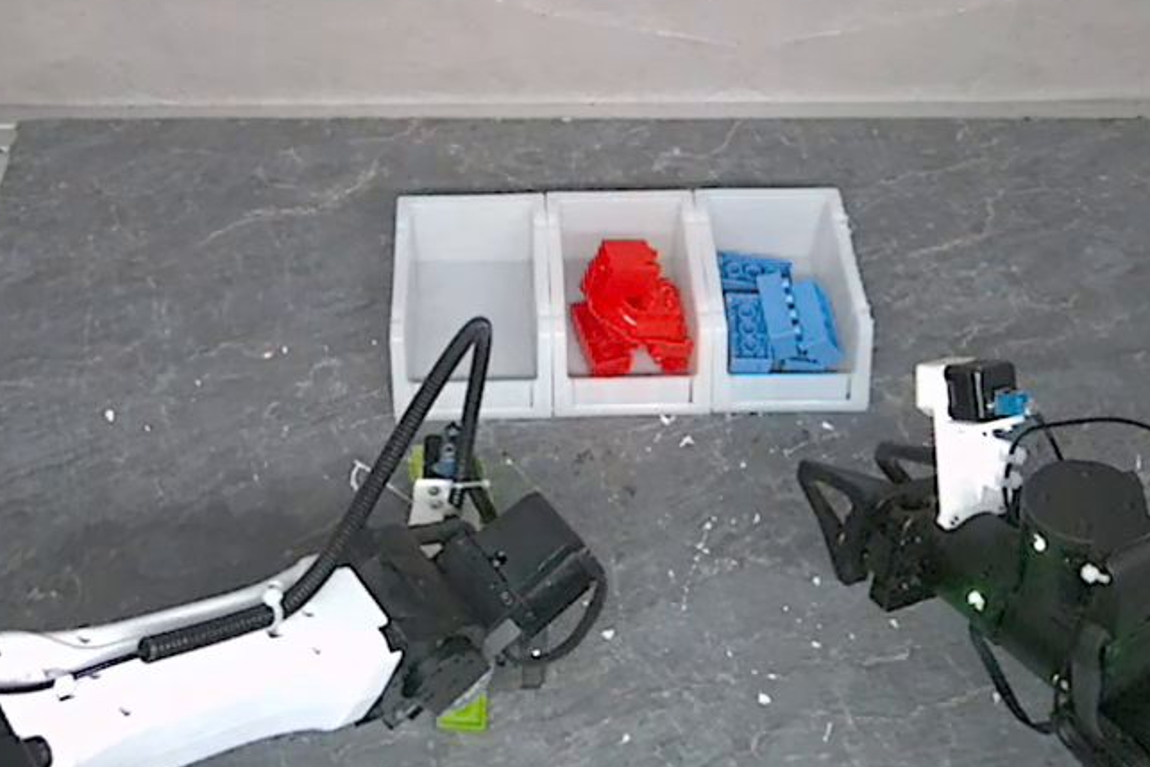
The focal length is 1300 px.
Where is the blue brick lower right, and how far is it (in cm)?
(782, 322), 101.3 cm
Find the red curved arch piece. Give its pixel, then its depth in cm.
(626, 306), 101.2 cm
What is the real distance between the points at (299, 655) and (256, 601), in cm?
2.9
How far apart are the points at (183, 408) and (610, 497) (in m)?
0.34
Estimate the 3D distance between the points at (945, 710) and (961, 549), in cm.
21.9
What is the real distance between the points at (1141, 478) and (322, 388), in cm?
63.9
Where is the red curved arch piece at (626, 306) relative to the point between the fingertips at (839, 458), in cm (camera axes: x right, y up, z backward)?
-12.1, 8.6, -18.3
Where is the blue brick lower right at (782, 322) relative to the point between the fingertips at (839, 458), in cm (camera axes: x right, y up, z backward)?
0.0, 7.3, -18.3
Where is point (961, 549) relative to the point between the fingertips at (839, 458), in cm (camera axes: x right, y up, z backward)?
4.1, -3.1, 10.9
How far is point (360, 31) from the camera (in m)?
1.20
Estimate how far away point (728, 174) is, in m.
1.19
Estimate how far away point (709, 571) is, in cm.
94.5
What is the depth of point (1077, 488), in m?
0.65
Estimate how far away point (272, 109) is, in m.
1.26
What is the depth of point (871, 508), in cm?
73.1
